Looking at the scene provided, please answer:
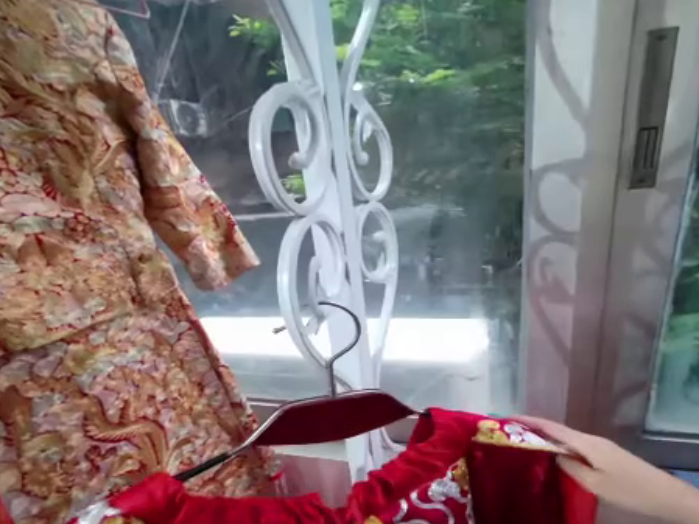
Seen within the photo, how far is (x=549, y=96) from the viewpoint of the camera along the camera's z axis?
57.1cm

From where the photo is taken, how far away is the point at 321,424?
1.080 feet

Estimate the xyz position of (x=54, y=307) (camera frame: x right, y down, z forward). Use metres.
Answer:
(-0.276, 0.057, 0.448)

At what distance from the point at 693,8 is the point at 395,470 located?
0.589 metres

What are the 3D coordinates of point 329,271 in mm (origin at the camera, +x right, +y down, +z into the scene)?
(-15, 10, 360)

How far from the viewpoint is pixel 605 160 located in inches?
22.55

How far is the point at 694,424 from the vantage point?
645 mm

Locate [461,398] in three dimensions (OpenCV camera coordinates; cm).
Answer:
(16.9, 27.5, 72.8)

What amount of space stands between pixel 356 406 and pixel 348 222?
17.5 centimetres

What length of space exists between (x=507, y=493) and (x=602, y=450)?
0.114 metres

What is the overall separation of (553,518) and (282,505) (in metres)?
0.286

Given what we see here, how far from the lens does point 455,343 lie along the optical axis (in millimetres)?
1256

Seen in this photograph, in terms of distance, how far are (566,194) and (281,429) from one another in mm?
467

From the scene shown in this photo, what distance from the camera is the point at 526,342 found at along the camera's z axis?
67.3cm

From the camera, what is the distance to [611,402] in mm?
654

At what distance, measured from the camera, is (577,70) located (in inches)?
21.81

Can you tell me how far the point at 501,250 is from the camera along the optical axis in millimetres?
656
